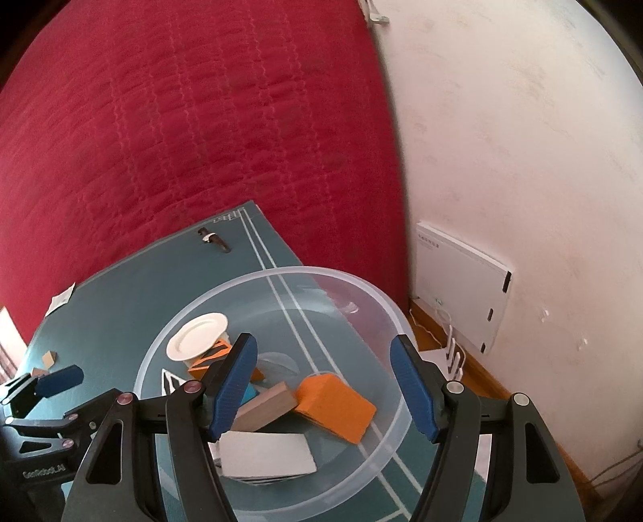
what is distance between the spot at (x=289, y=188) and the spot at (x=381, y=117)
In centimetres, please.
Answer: The distance from the spot at (x=289, y=188) to the spot at (x=381, y=117) is 38.9 centimetres.
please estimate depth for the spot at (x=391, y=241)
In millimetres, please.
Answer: The depth of the spot at (x=391, y=241) is 892 millimetres.
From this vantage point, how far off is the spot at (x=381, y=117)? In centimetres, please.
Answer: From where the picture was taken, the spot at (x=381, y=117) is about 67.3 centimetres away.
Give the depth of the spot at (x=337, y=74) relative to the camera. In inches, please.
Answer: Measured from the camera, the spot at (x=337, y=74) is 22.0 inches away.
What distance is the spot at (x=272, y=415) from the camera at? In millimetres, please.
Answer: The distance from the camera to the spot at (x=272, y=415) is 131 millimetres.
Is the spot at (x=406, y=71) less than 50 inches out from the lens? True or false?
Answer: true
